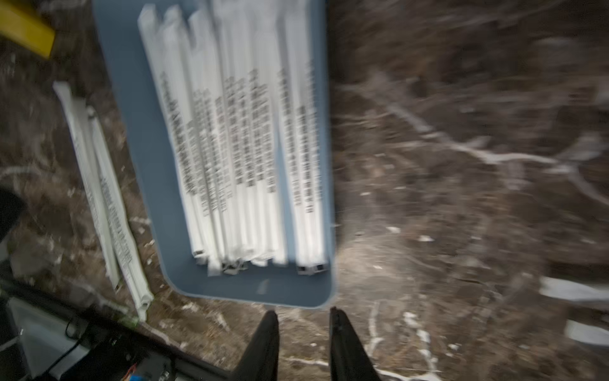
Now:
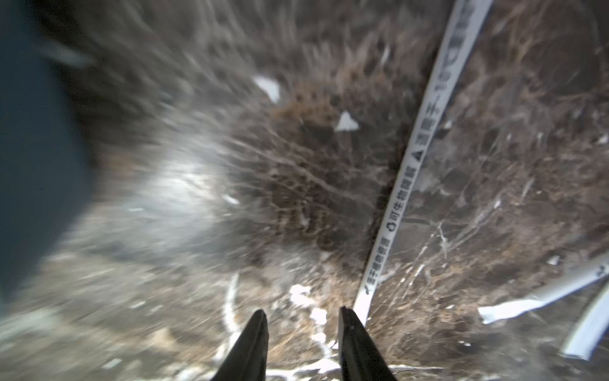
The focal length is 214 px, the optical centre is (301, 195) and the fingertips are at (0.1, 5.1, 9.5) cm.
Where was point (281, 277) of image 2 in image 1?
[399, 306]
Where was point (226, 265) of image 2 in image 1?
[373, 296]
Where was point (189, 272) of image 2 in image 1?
[356, 298]
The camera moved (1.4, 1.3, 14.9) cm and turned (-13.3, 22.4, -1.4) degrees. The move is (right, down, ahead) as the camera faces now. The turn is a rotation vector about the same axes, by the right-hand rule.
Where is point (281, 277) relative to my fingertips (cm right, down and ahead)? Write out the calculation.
In image 1: (399, 306)
Lens distortion: small, but non-square pixels can throw off triangulation
Depth by eye ≈ 10.6 cm
Right of the camera ≈ -1.0 cm
Down from the camera ≈ 3.8 cm
Offset = (right, down, depth) - fingertips = (-1.0, 3.8, 10.6) - (0.1, 5.1, 9.5) = (-1.1, -1.3, 1.1) cm
Would closing now pinch that exact spot? no
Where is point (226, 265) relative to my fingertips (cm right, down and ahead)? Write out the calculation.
In image 1: (373, 296)
Lens distortion: small
Without the rotation = (373, 296) rotated by (13.3, -22.4, 1.4) degrees = (283, 237)
Disparity in x = 283 - 226 = 57 px
Pixels from centre = 283 - 301 = -18 px
Depth = (focal length · move right - pixels from centre · move ahead) / disparity = (214 · 1.4 - (-18) · 14.9) / 57 = (299.6 - (-268.2)) / 57 = 567.8 / 57 = 10.0 cm
Right of the camera ≈ -3.5 cm
Down from the camera ≈ 3.0 cm
Offset = (right, down, depth) - fingertips = (-3.5, 3.0, 10.0) - (0.1, 5.1, 9.5) = (-3.6, -2.1, 0.5) cm
Would closing now pinch that exact spot? maybe
